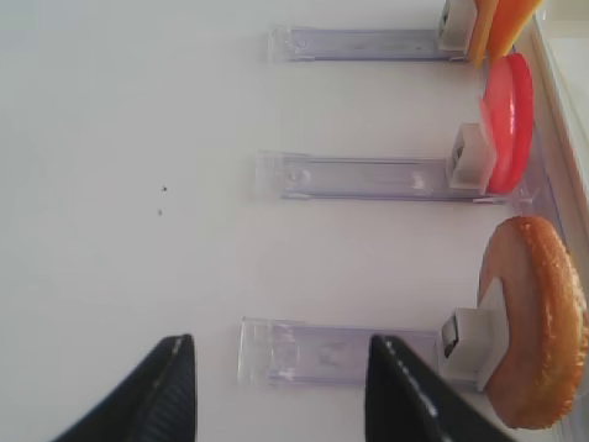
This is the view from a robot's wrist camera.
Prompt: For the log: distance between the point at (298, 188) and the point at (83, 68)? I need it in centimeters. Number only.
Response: 22.4

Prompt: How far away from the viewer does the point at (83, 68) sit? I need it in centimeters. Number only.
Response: 50.2

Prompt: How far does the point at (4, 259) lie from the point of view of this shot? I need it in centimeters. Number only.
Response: 39.8

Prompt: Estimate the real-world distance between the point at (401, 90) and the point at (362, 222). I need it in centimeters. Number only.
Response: 13.0

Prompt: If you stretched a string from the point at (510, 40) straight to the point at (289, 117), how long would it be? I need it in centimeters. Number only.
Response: 17.0

